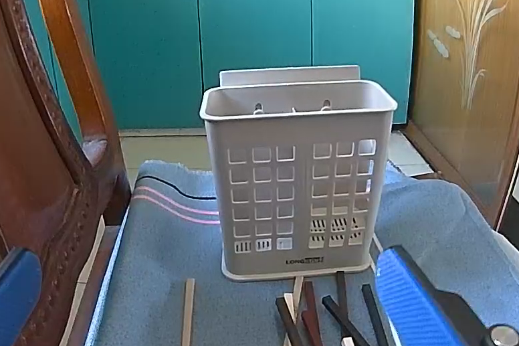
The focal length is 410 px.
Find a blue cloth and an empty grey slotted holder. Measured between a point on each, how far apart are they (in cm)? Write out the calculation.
Blue cloth: at (224, 339), depth ≈ 28.8 cm
Empty grey slotted holder: at (297, 179), depth ≈ 30.8 cm
Gap in the image plane ≈ 13.5 cm
Depth gap = 30.8 − 28.8 = 2.0 cm
Straight-line distance = √(gap in the image plane² + depth gap²) = √(13.5² + 2.0²) = 13.6 cm
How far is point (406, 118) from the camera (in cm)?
162.0
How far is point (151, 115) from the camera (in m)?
1.68
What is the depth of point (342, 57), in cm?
153.0
